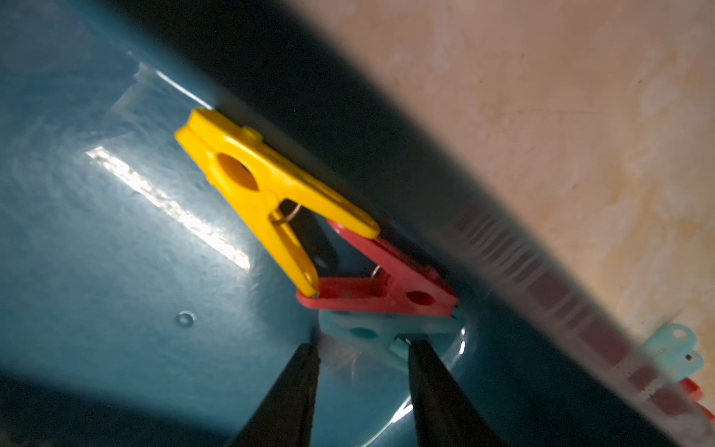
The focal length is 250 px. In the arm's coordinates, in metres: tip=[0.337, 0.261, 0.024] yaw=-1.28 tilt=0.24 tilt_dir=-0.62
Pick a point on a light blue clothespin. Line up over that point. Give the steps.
Light blue clothespin: at (371, 332)
Where the gripper would land: (357, 349)
Error right in the image ≈ 0.005 m
Error up in the image ≈ 0.008 m
Image right, in the arm's axes = (cos(yaw), sin(yaw)) = (cos(-1.28), sin(-1.28)) = (0.287, -0.958)
Image up, in the arm's axes = (-sin(yaw), cos(yaw)) = (0.958, 0.287)
Move = error right * image right + error up * image up = 0.005 * (0.287, -0.958) + 0.008 * (0.958, 0.287) = (0.009, -0.002) m
New position = tip + move = (0.337, 0.261) + (0.009, -0.002) = (0.346, 0.259) m
Distance to move = sqrt(0.009^2 + (-0.002)^2) = 0.009 m
Lined up before the move (within 0.02 m)? 0.009 < 0.02, so yes
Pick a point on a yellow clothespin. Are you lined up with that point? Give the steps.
Yellow clothespin: at (267, 192)
Where the gripper would land: (357, 349)
Error right in the image ≈ -0.027 m
Error up in the image ≈ 0.063 m
Image right, in the arm's axes = (cos(yaw), sin(yaw)) = (cos(-1.28), sin(-1.28)) = (0.287, -0.958)
Image up, in the arm's axes = (-sin(yaw), cos(yaw)) = (0.958, 0.287)
Move = error right * image right + error up * image up = -0.027 * (0.287, -0.958) + 0.063 * (0.958, 0.287) = (0.053, 0.044) m
New position = tip + move = (0.337, 0.261) + (0.053, 0.044) = (0.390, 0.305) m
Distance to move = sqrt(0.053^2 + 0.044^2) = 0.069 m
Lined up (within 0.02 m)? 0.069 >= 0.02, so no
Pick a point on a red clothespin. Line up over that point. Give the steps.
Red clothespin: at (386, 286)
Where the gripper would land: (357, 349)
Error right in the image ≈ 0.010 m
Error up in the image ≈ 0.029 m
Image right, in the arm's axes = (cos(yaw), sin(yaw)) = (cos(-1.28), sin(-1.28)) = (0.287, -0.958)
Image up, in the arm's axes = (-sin(yaw), cos(yaw)) = (0.958, 0.287)
Move = error right * image right + error up * image up = 0.010 * (0.287, -0.958) + 0.029 * (0.958, 0.287) = (0.031, -0.001) m
New position = tip + move = (0.337, 0.261) + (0.031, -0.001) = (0.368, 0.260) m
Distance to move = sqrt(0.031^2 + (-0.001)^2) = 0.031 m
Lined up before the move (within 0.02 m)? 0.031 >= 0.02, so no
